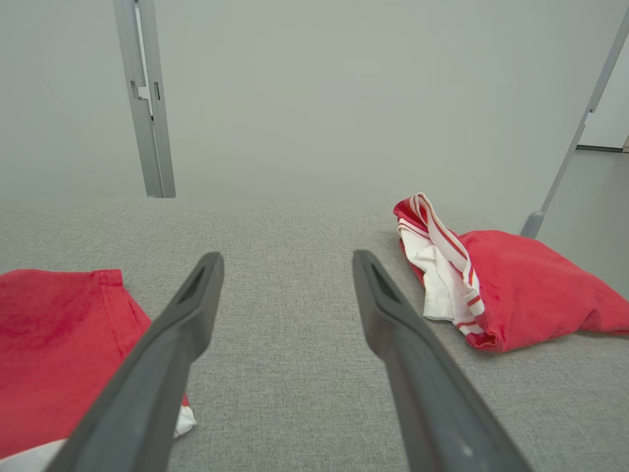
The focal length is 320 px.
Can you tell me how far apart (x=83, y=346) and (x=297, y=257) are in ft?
0.684

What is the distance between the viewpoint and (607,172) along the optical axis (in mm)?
2856

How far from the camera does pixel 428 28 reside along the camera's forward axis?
0.669 m

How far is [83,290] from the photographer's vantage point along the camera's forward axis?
0.229 m

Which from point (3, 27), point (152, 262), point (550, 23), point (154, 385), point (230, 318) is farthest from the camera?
point (550, 23)

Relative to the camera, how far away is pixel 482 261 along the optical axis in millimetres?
339

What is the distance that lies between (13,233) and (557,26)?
1.008 metres

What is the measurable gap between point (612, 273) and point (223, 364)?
1.971 m

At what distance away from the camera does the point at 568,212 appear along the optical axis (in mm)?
2150

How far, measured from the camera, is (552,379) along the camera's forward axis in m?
0.261

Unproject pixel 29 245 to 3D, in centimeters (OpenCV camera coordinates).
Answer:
(-30.6, 1.0, 31.1)

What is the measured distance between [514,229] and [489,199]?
129mm

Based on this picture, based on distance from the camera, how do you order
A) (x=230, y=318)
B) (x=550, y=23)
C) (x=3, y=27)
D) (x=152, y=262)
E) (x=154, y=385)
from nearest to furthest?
(x=154, y=385), (x=230, y=318), (x=152, y=262), (x=3, y=27), (x=550, y=23)

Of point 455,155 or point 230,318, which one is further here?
point 455,155

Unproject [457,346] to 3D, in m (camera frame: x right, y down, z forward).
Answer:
(0.114, 0.089, 0.273)

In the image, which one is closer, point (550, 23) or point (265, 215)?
point (265, 215)

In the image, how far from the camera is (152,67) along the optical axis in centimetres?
63.8

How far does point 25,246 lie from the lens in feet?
1.011

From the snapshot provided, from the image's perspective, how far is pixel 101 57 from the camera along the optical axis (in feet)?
2.010

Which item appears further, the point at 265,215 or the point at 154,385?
the point at 265,215

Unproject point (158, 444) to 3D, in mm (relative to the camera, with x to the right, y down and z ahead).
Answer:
(-29, 40, 58)

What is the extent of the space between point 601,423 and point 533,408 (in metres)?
0.048

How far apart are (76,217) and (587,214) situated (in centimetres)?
263.0
